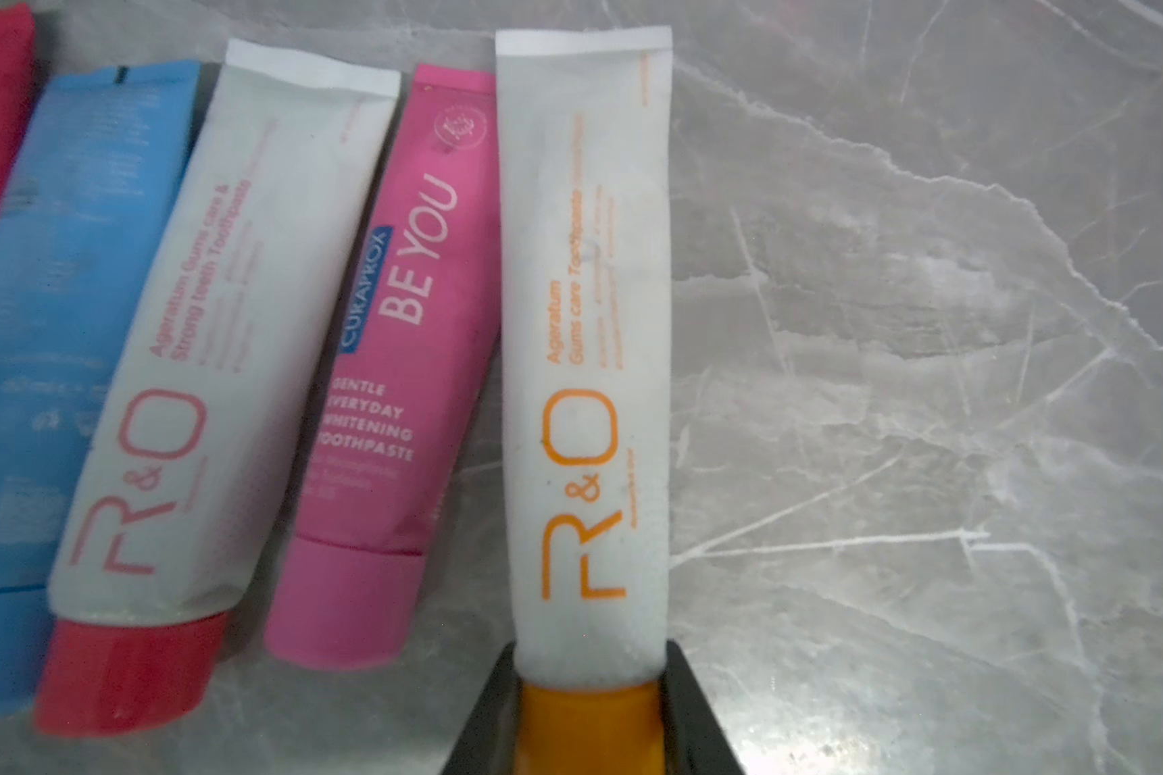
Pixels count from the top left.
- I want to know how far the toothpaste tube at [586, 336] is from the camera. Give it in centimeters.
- 9.4 centimeters, roughly.
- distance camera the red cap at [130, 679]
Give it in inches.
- Its depth is about 3.5 inches.
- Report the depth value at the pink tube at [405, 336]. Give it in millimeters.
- Estimated at 106 millimeters.
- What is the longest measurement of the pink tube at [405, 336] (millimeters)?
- It's 145 millimeters long.
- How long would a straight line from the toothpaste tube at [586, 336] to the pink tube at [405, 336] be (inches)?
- Close to 1.8 inches.
